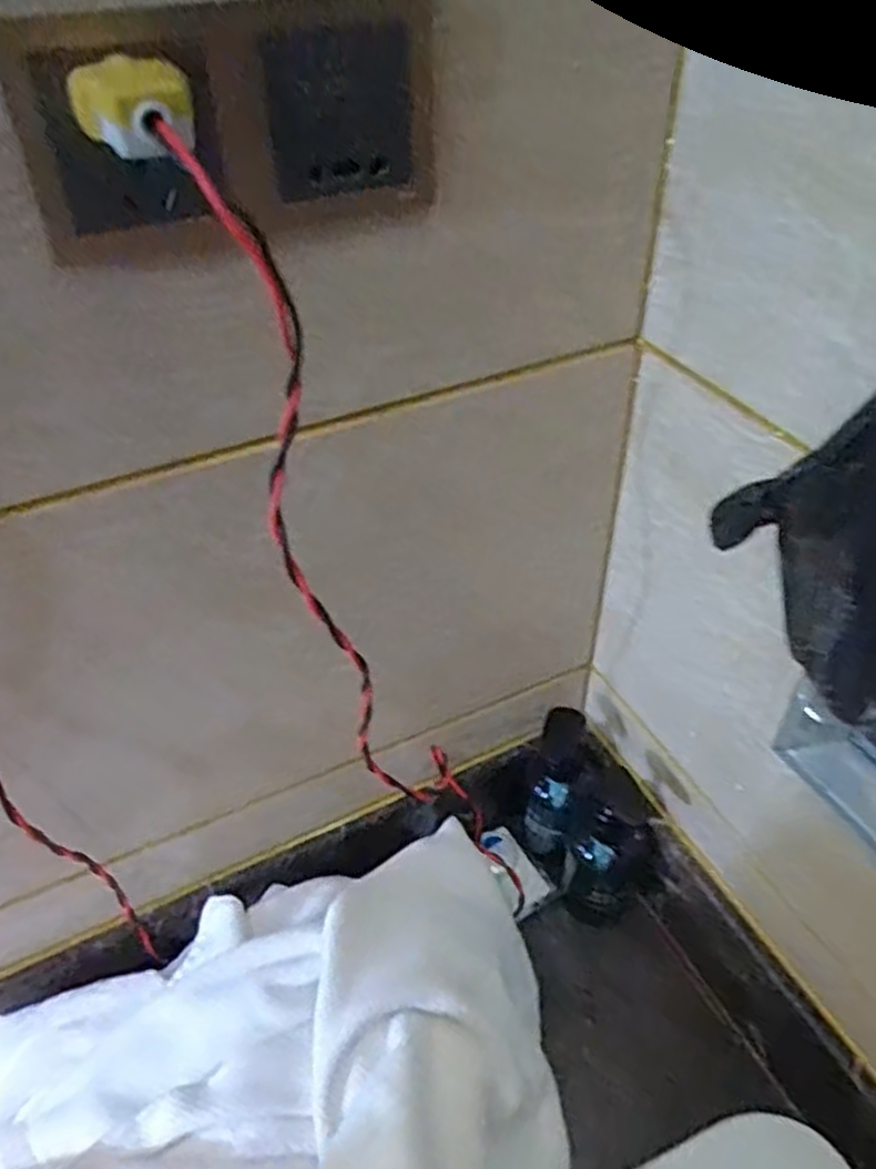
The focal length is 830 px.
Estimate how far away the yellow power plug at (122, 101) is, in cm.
29.4
